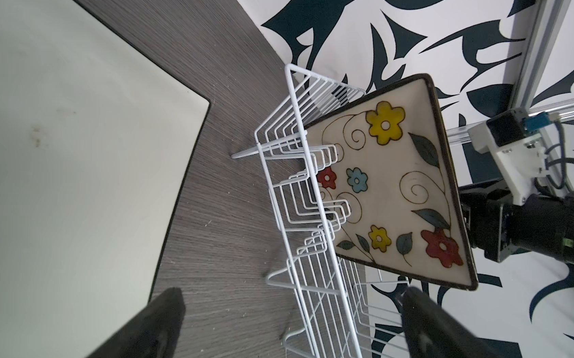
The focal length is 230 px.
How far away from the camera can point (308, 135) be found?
1.207ft

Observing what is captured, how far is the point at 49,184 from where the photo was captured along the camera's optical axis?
14.3cm

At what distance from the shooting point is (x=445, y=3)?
37.0 centimetres

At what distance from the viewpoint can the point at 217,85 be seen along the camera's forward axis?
0.276 metres

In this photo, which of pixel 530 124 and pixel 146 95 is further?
pixel 530 124

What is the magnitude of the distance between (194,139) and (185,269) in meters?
0.113

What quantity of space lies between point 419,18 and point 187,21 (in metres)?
0.387

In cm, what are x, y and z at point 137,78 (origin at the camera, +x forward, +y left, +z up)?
(19.7, 12.9, 8.2)

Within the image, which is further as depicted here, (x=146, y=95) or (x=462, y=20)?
(x=462, y=20)

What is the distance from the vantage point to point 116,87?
7.15 inches

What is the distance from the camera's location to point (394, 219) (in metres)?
0.288

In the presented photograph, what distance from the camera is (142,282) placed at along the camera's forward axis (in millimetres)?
177

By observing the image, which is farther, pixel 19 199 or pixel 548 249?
pixel 548 249

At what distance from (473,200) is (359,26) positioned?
1.086 ft

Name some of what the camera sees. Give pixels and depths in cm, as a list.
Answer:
- pale square plate (60, 135): 15.0 cm

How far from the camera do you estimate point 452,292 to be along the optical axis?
0.566 meters

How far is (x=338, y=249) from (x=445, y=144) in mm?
231

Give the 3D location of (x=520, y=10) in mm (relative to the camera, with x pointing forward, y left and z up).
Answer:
(370, -393, 266)
